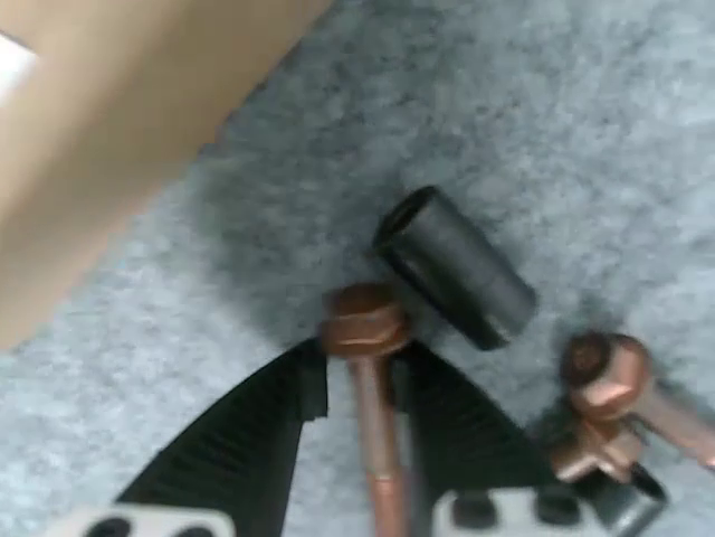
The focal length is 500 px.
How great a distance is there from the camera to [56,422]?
12.9cm

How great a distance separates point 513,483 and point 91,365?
10.1 cm

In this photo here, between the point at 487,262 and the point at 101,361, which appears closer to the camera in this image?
the point at 487,262

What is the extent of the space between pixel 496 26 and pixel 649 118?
0.121 feet

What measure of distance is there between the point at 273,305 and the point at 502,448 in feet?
0.193

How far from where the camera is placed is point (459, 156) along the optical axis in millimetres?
107

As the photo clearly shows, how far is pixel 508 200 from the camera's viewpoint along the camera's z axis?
0.110 metres

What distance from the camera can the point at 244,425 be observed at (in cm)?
9.6

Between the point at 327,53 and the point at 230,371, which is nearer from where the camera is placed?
the point at 327,53

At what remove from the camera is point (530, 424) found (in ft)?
0.423

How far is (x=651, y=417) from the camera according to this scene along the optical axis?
114 millimetres

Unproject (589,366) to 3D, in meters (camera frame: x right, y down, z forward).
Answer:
(0.052, 0.022, 0.113)

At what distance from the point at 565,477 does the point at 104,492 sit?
0.394 ft

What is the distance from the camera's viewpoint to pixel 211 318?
12.0 centimetres

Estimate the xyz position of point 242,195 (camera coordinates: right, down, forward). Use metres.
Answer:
(-0.024, -0.016, 0.110)

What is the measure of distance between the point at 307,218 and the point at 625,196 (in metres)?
0.069

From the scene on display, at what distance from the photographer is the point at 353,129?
0.344 feet

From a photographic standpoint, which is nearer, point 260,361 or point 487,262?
point 487,262

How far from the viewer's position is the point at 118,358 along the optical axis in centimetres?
12.3

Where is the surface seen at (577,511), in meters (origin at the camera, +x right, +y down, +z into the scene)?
(0.031, 0.034, 0.071)

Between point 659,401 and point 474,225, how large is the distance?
58 millimetres
